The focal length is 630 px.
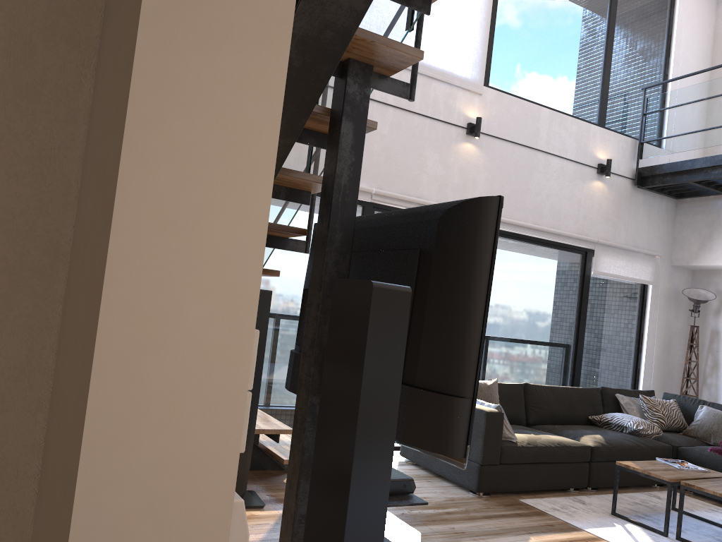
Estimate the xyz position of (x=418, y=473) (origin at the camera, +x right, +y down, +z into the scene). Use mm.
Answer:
(425, 1430, 4629)

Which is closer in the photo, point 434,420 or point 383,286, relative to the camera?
point 383,286

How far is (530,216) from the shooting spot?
598cm

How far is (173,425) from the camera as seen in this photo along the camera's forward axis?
1.68 feet

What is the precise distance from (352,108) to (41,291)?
1.51 m

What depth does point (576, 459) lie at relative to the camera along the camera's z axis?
4583 millimetres

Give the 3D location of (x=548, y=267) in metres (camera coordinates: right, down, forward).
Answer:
(1.87, -0.13, 6.22)

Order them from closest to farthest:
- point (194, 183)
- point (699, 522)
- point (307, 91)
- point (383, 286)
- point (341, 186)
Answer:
point (194, 183) → point (383, 286) → point (307, 91) → point (341, 186) → point (699, 522)

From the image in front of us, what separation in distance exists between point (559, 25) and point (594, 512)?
458cm

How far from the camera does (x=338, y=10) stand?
1658 mm

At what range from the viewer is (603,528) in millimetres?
3812

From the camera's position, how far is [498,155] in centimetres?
577

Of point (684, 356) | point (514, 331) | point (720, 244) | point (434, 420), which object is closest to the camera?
point (434, 420)

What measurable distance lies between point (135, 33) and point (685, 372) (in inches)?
306

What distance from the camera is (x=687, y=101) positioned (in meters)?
6.25

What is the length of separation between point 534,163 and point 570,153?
511 mm

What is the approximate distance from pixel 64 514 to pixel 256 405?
3.07 meters

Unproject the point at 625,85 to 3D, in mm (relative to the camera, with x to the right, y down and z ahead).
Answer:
(2827, -2085, 6693)

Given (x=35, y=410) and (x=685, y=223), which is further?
(x=685, y=223)

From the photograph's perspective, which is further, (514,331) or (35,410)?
(514,331)

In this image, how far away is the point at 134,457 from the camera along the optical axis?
0.50m

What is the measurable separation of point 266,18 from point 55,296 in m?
0.49

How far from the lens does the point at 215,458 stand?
20.8 inches
